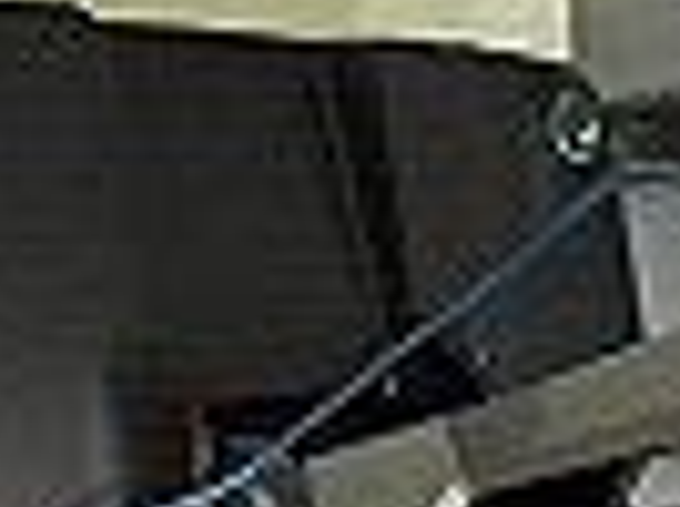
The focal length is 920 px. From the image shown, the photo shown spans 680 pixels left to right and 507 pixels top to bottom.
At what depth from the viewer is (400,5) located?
1037 mm

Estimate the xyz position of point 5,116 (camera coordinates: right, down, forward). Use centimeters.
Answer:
(-17.0, -7.1, 45.3)

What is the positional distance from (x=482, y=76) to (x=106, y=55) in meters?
0.293

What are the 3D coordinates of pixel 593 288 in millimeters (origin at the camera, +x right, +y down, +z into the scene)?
(179, 27, 726)

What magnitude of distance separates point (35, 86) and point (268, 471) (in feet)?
0.756

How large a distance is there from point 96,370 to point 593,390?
230mm

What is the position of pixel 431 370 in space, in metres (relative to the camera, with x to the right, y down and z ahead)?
(0.055, 0.074, 0.605)

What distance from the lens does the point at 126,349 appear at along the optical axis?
46.2 centimetres

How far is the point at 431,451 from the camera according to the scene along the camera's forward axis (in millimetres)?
406

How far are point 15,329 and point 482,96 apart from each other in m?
0.383

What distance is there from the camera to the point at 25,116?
0.459 meters

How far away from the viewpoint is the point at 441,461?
403 mm

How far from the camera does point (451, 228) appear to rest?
2.108 feet

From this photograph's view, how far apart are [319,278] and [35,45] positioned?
236 millimetres

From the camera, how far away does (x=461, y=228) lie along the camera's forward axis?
0.648 m

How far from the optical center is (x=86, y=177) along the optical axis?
472 mm

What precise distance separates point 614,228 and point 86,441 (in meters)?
0.461

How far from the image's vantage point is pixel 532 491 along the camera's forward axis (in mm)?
423
